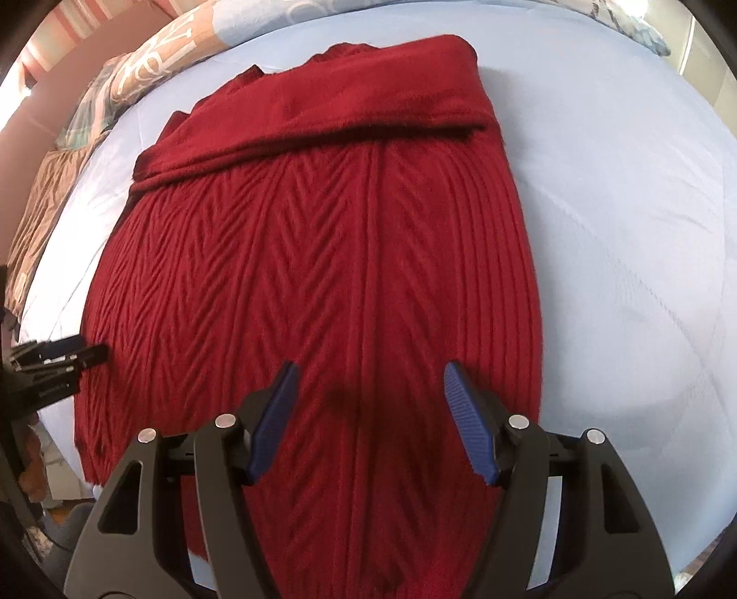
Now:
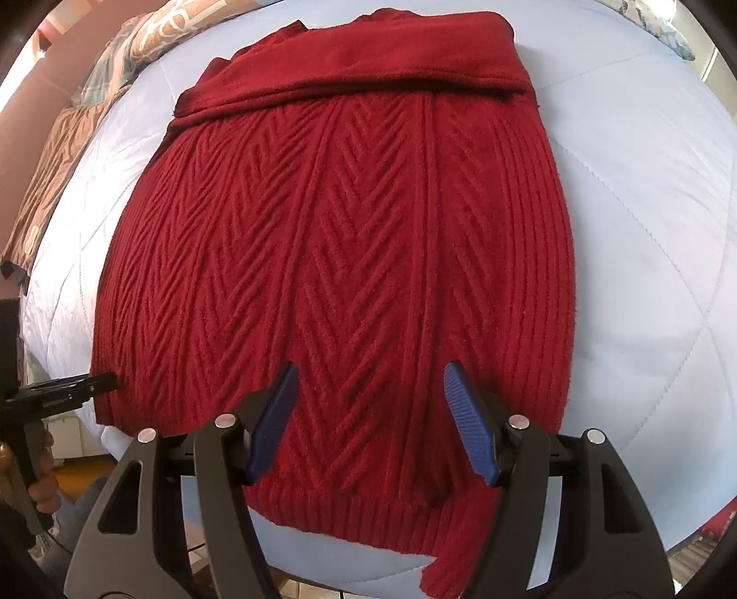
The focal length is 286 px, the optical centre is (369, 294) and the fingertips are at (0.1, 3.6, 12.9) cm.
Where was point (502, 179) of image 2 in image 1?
[455, 237]
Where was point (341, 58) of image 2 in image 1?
[285, 111]
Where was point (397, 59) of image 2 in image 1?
[341, 105]
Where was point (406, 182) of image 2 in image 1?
[344, 259]
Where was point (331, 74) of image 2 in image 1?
[273, 132]
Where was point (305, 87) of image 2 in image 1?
[248, 148]
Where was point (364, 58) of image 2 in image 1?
[308, 108]
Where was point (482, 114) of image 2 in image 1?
[436, 160]
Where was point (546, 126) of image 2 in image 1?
[511, 164]
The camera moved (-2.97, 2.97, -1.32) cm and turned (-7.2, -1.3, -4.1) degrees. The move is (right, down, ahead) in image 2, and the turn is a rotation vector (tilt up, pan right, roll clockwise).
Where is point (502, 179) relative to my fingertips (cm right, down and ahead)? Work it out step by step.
Match in image 1: (455, 237)
Lens distortion: too large to triangulate
Depth ≈ 14.8 cm
Right of the camera ≈ 8.0 cm
Down from the camera ≈ -6.9 cm
From the fingertips = (right, down, depth) - fingertips = (8.0, -6.9, 14.8) - (0.1, 3.6, 12.9) = (7.9, -10.5, 1.9) cm
Would the fingertips close on that exact spot? no
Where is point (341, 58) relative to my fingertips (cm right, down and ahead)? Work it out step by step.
Match in image 1: (285, 111)
Lens distortion: too large to triangulate
Depth ≈ 19.4 cm
Right of the camera ≈ -2.5 cm
Down from the camera ≈ -21.7 cm
From the fingertips = (right, down, depth) - fingertips = (-2.5, -21.7, 19.4) - (0.1, 3.6, 12.9) = (-2.6, -25.3, 6.5) cm
Would the fingertips close on that exact spot? no
